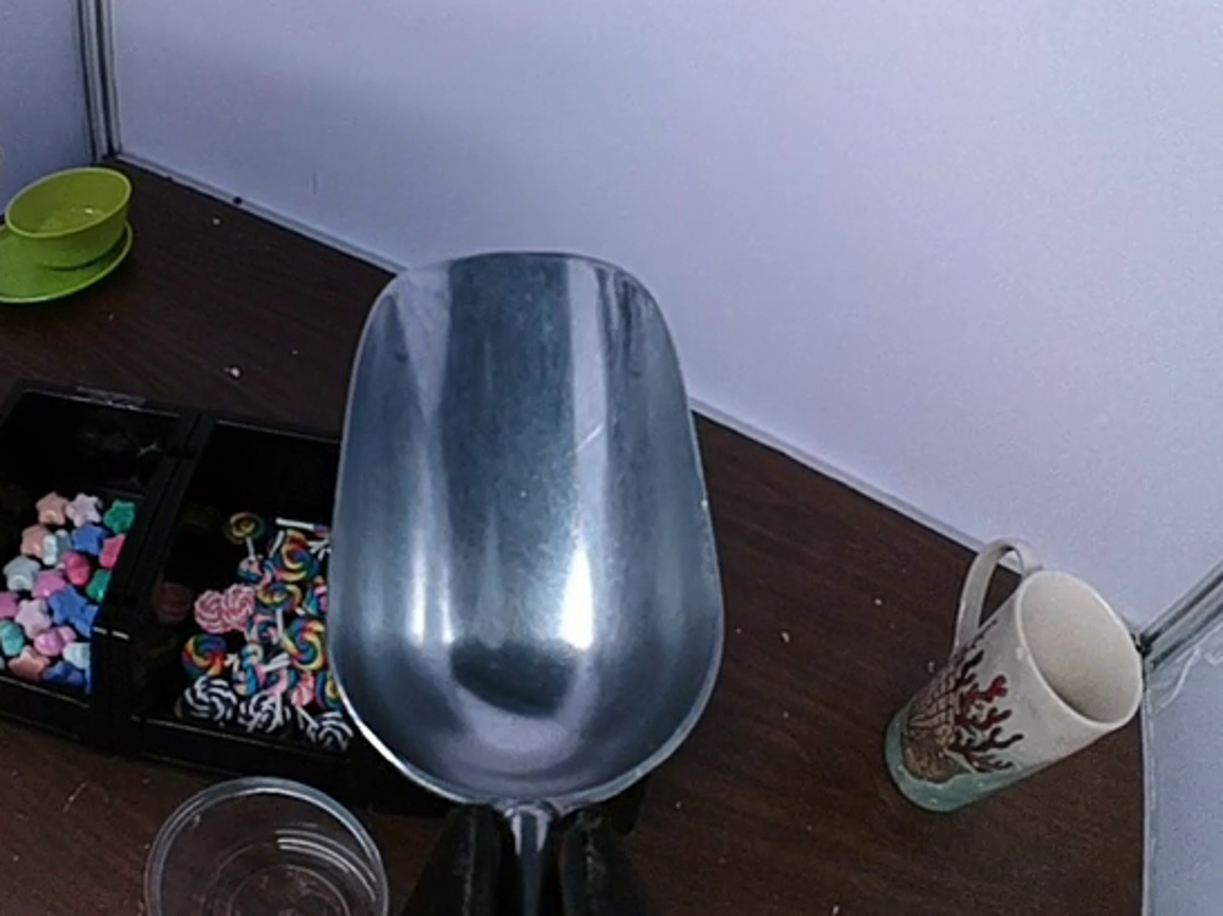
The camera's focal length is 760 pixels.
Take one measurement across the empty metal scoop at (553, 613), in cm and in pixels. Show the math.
Physical size ≈ 5.6 cm
Endpoints: (330, 613), (722, 613)
Size in the image = 722 - 330 = 392 px
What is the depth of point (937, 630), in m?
0.462
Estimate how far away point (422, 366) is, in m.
0.138
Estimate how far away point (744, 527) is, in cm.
50.1
